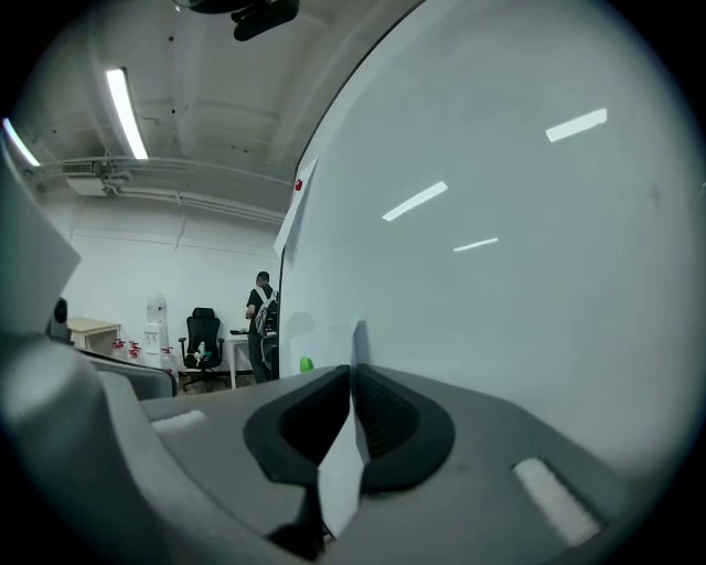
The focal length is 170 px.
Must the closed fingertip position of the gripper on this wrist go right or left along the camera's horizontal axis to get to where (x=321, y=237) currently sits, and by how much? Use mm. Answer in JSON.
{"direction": "left", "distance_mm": 33}

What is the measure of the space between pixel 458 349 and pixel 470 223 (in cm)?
5.3

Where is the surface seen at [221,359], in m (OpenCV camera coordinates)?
(-1.806, 1.052, 1.795)

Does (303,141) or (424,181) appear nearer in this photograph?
(424,181)

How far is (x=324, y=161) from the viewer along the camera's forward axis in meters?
0.233

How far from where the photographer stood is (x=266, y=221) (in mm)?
2691

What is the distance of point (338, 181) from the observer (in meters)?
0.178

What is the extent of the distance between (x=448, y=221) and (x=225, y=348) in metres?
2.800

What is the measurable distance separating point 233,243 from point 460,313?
10.453ft

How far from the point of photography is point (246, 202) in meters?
2.364

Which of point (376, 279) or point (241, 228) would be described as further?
point (241, 228)

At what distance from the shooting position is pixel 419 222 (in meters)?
0.083

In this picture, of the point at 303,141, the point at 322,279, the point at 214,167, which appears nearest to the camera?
the point at 322,279

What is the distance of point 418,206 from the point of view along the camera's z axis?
0.276 feet

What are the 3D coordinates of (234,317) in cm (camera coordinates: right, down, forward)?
(-185.1, 54.8, 223.4)

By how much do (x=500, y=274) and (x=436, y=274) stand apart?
2.8 centimetres

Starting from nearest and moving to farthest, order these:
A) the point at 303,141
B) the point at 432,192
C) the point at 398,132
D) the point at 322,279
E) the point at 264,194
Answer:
the point at 432,192 → the point at 398,132 → the point at 322,279 → the point at 303,141 → the point at 264,194

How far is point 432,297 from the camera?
7.4cm

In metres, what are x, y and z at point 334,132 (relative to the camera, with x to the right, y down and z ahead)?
(-0.031, -0.241, 0.216)

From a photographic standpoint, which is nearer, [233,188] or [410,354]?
[410,354]

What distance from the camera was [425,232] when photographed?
80 millimetres

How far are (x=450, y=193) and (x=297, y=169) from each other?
555 millimetres

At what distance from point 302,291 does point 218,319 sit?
2.695m

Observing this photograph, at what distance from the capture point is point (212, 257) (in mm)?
2169

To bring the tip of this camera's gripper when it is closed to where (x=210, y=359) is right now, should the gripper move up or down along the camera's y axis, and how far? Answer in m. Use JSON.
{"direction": "down", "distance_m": 0.984}

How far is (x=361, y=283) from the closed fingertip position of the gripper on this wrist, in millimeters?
56

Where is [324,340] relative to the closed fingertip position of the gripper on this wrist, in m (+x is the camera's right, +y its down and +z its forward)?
(-0.022, 0.005, 0.051)
